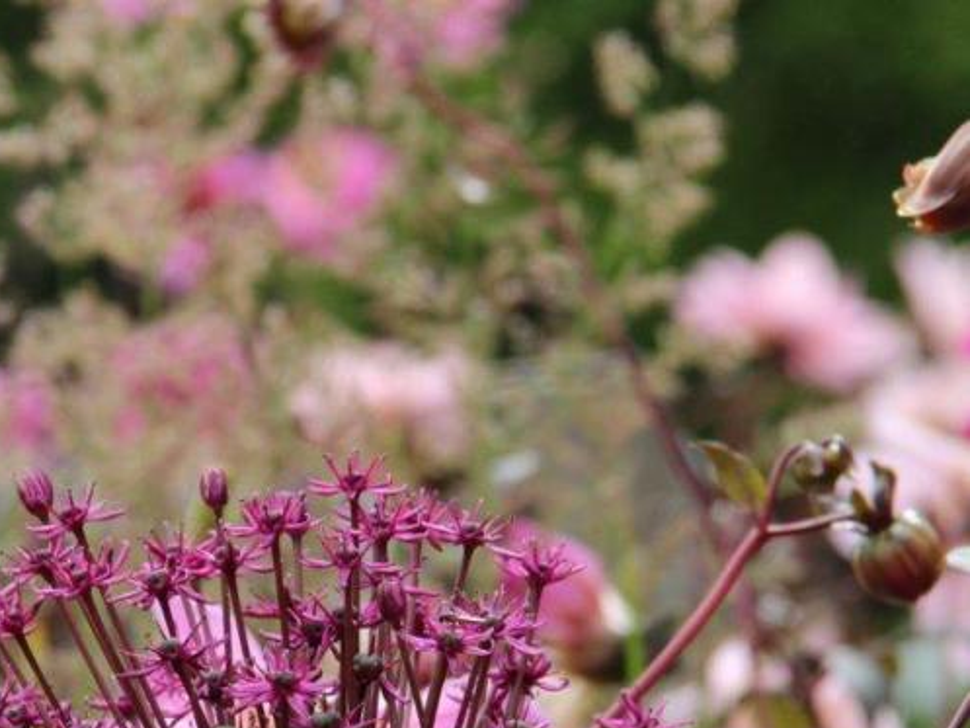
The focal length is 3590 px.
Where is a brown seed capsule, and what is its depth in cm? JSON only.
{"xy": [900, 559], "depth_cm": 60.4}
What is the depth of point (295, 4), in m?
0.809
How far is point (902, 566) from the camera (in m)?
0.604
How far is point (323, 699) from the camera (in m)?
0.536
